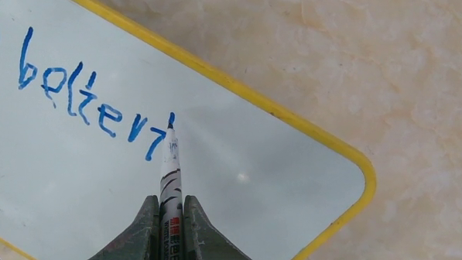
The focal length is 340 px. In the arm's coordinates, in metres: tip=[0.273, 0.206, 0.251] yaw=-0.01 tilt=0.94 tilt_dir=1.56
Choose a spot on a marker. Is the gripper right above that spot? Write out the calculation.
Marker: at (171, 226)
Where the gripper would land: (177, 189)
Gap right in the picture: about -0.001 m
Gap up in the picture: about -0.004 m
Picture right, in the arm's axes = (cos(yaw), sin(yaw)) = (cos(-0.01), sin(-0.01)) = (1.000, -0.010)
Picture up, in the arm's axes = (-sin(yaw), cos(yaw)) = (0.010, 1.000)
Move = gap right * picture right + gap up * picture up = -0.001 * (1.000, -0.010) + (-0.004) * (0.010, 1.000) = (-0.001, -0.004) m
Target = tip + move = (0.273, 0.206) + (-0.001, -0.004) = (0.272, 0.202) m
Distance to move = sqrt((-0.001)^2 + (-0.004)^2) = 0.004 m
Lined up (within 0.02 m)? 0.004 < 0.02, so yes
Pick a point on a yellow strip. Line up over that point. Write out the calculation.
Yellow strip: at (361, 204)
Where the gripper would land: (177, 189)
Gap right in the picture: about 0.116 m
Gap up in the picture: about -0.005 m
Picture right, in the arm's axes = (cos(yaw), sin(yaw)) = (cos(-0.01), sin(-0.01)) = (1.000, -0.010)
Picture up, in the arm's axes = (-sin(yaw), cos(yaw)) = (0.010, 1.000)
Move = gap right * picture right + gap up * picture up = 0.116 * (1.000, -0.010) + (-0.005) * (0.010, 1.000) = (0.116, -0.006) m
Target = tip + move = (0.273, 0.206) + (0.116, -0.006) = (0.389, 0.200) m
Distance to move = sqrt(0.116^2 + (-0.006)^2) = 0.116 m
Lined up before the move (within 0.02 m)? 0.116 >= 0.02, so no
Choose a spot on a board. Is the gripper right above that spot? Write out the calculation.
Board: at (39, 85)
Where the gripper would land: (177, 189)
Gap right in the picture: about -0.095 m
Gap up in the picture: about 0.075 m
Picture right, in the arm's axes = (cos(yaw), sin(yaw)) = (cos(-0.01), sin(-0.01)) = (1.000, -0.010)
Picture up, in the arm's axes = (-sin(yaw), cos(yaw)) = (0.010, 1.000)
Move = gap right * picture right + gap up * picture up = -0.095 * (1.000, -0.010) + 0.075 * (0.010, 1.000) = (-0.094, 0.076) m
Target = tip + move = (0.273, 0.206) + (-0.094, 0.076) = (0.179, 0.282) m
Distance to move = sqrt((-0.094)^2 + 0.076^2) = 0.121 m
Lined up (within 0.02 m)? 0.121 >= 0.02, so no
